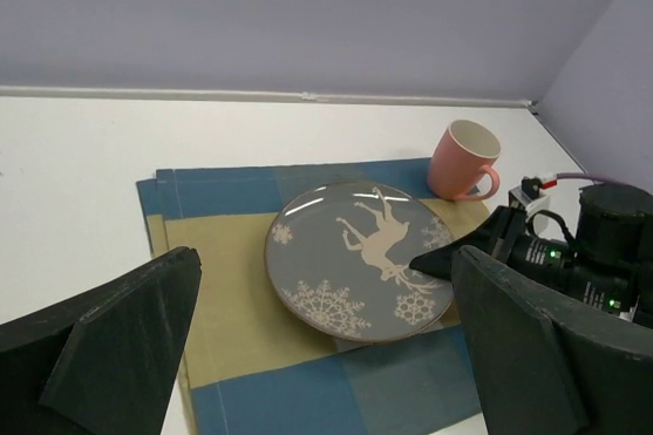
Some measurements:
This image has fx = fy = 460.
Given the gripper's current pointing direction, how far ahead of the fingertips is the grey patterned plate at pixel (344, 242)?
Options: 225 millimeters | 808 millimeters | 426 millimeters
225 millimeters
